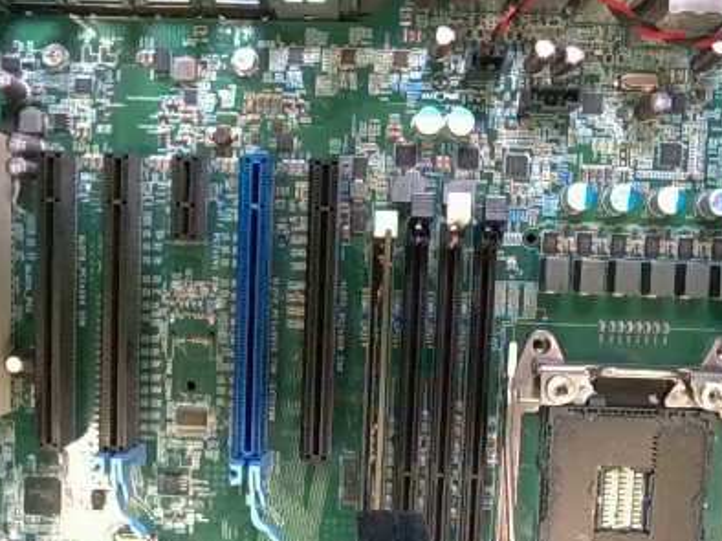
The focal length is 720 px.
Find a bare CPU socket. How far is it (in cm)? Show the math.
Location: (634, 485)
Edges: (543, 494), (703, 504)
Size in pixels = √((703 − 543)² + (504 − 494)²) = 160 px
Real size ≈ 4.9 cm
Distance = focal length × real size ÷ size in pixels = 720 × 4.9 ÷ 160 = 22.1 cm
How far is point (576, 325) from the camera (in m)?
0.218
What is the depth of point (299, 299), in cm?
22.0
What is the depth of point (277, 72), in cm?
21.6
